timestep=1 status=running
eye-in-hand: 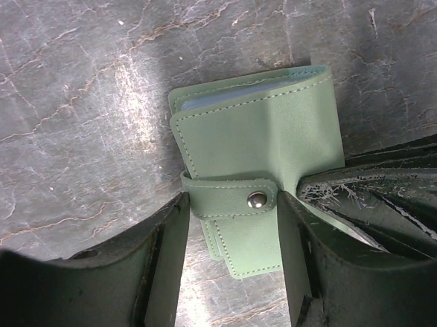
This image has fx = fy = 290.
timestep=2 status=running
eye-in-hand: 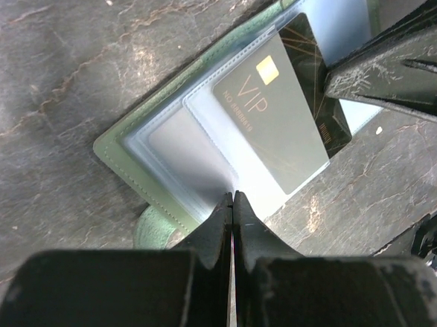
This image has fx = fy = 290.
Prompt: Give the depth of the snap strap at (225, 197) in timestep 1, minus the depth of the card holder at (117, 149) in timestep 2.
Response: 22mm

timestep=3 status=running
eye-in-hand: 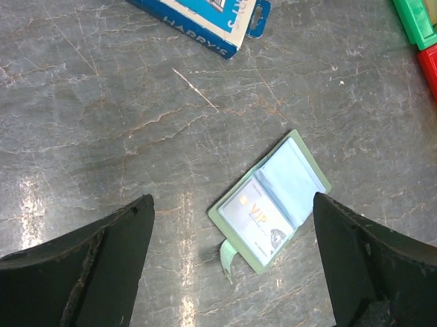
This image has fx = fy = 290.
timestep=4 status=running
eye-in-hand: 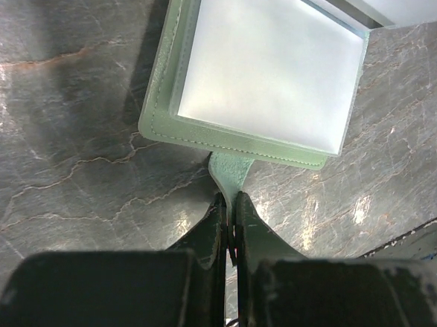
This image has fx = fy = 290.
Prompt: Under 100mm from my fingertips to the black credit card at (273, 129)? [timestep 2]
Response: yes

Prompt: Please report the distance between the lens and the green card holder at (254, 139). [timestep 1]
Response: 132mm

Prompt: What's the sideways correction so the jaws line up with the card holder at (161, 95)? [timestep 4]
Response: 25mm to the left

